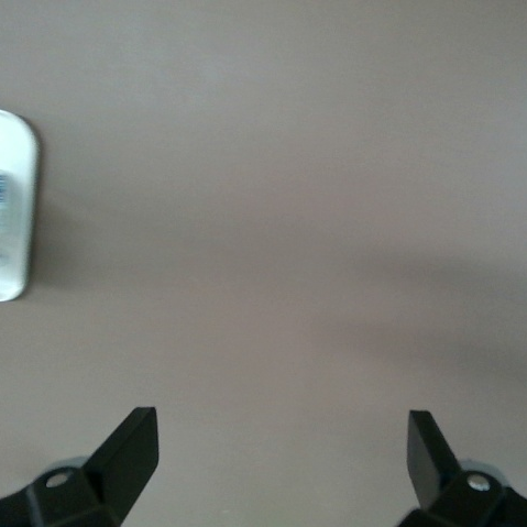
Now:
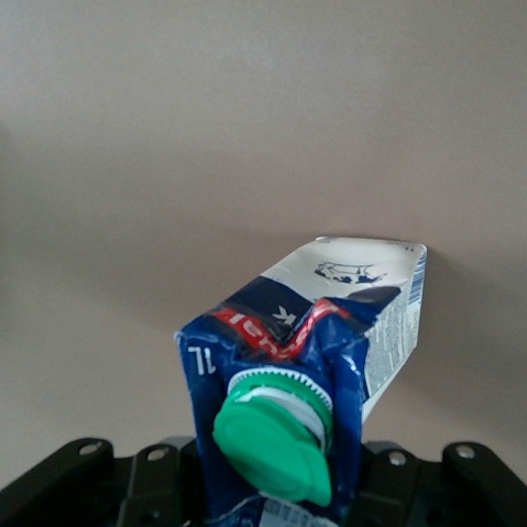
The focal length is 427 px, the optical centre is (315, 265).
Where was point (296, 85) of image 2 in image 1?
[314, 101]
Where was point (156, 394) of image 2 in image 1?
[206, 326]
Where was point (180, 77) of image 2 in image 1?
[232, 94]
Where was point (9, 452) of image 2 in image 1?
[63, 401]
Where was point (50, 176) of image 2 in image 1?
[119, 166]
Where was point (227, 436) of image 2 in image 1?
moved
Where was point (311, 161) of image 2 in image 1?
[324, 149]
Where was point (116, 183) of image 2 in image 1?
[177, 168]
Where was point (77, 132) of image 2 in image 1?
[146, 132]
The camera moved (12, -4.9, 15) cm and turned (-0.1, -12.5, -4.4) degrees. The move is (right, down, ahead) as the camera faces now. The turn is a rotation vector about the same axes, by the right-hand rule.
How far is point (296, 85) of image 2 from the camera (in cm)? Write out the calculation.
Match in image 1: (314, 101)
Lens distortion: small
With the camera's turn undone = (314, 101) rotated by (0.1, 12.5, 4.4) degrees = (422, 100)
Parallax in x = 422 - 296 = 126 px
Pixels from centre = 422 - 315 = 107 px
Depth = (focal length * move right - pixels from centre * move ahead) / parallax = (427 * 12 - 107 * 15) / 126 = (5124 - 1605) / 126 = 3519 / 126 = 27.9 cm
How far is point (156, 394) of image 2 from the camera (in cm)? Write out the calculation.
Match in image 1: (206, 326)
Lens distortion: small
With the camera's turn undone = (206, 326) rotated by (0.1, 12.5, 4.4) degrees = (297, 319)
Parallax in x = 297 - 156 = 141 px
Pixels from centre = 297 - 315 = -18 px
Depth = (focal length * move right - pixels from centre * move ahead) / parallax = (427 * 12 - (-18) * 15) / 141 = (5124 - (-270)) / 141 = 5394 / 141 = 38.3 cm
